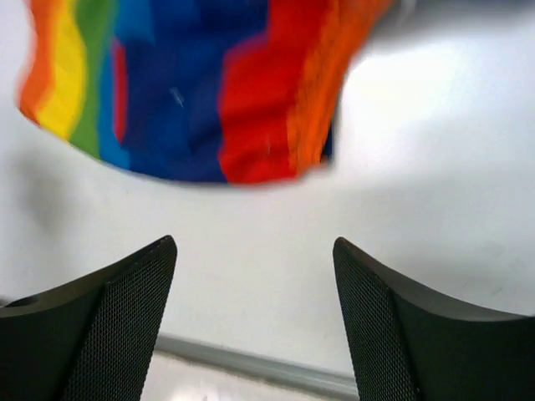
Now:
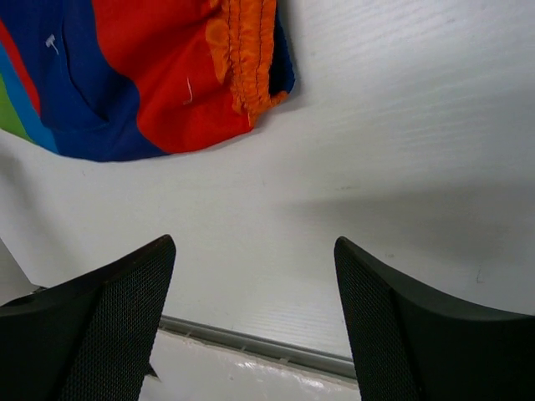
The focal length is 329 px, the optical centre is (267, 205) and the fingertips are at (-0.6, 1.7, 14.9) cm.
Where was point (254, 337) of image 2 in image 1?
[239, 352]
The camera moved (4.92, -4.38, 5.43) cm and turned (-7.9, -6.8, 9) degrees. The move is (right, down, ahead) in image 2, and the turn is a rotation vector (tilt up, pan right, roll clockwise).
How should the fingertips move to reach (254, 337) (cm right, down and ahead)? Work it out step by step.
Match in image 1: (239, 352)
Lens distortion: small
With the camera's turn undone = (239, 352) rotated by (7.9, 6.8, -9) degrees = (297, 300)
Parallax in x = 297 - 254 = 43 px
Pixels from centre = 297 - 267 = 30 px
Depth = (focal length * move right - pixels from centre * move ahead) / parallax = (329 * 4.92 - 30 * 5.43) / 43 = (1618.68 - 162.9) / 43 = 1455.78 / 43 = 33.9 cm
Right of the camera = (x - centre x) * depth / focal length = (254 - 267) * 33.9 / 329 = -1.3 cm
Down from the camera = (y - centre y) * depth / focal length = (337 - 205) * 33.9 / 329 = 13.6 cm
Offset = (right, down, depth) - fingertips = (-1.3, 13.6, 33.9) - (-0.6, 1.7, 14.9) = (-0.7, 11.9, 19.0) cm
If I closed now, would that point be between the fingertips? no
